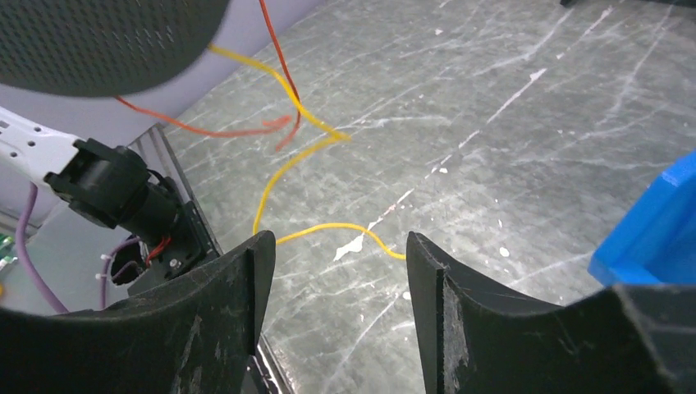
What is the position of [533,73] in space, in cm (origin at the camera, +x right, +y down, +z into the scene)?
(21.0, -14.4, 41.7)

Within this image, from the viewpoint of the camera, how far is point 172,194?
1.762 feet

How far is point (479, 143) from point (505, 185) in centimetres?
6.2

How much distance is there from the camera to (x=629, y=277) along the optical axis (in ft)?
0.727

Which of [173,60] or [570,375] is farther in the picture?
[173,60]

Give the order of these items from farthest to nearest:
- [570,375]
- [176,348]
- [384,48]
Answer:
[384,48] → [176,348] → [570,375]

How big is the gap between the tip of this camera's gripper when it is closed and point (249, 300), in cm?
4.9

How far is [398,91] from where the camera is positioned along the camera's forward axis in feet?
1.603

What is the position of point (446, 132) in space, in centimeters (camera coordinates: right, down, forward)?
(10.8, -7.3, 41.6)

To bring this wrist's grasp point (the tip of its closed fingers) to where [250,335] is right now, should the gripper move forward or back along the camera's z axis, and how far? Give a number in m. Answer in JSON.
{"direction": "back", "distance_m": 0.037}

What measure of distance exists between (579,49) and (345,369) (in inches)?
16.99

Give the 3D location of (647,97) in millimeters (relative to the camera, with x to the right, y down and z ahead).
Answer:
(287, -96, 345)

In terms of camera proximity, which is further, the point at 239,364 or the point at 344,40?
the point at 344,40

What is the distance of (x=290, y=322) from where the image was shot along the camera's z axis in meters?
0.357

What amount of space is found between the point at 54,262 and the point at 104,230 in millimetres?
99

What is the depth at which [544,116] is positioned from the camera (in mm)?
378

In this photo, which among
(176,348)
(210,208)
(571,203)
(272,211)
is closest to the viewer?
(176,348)

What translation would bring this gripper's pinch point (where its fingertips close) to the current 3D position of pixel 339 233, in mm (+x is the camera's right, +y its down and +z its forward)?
(-11, 23, 245)

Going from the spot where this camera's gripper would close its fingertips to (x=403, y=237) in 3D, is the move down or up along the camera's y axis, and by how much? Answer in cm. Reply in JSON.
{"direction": "down", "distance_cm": 2.4}

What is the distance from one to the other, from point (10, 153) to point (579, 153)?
1.869 ft

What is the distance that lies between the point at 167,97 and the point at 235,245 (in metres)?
0.408

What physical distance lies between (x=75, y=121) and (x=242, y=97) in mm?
300

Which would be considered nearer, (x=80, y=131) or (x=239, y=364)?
(x=239, y=364)

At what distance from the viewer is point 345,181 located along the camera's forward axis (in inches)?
17.04

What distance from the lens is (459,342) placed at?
74mm

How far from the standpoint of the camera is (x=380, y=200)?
15.65 inches

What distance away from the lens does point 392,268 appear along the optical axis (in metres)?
0.347
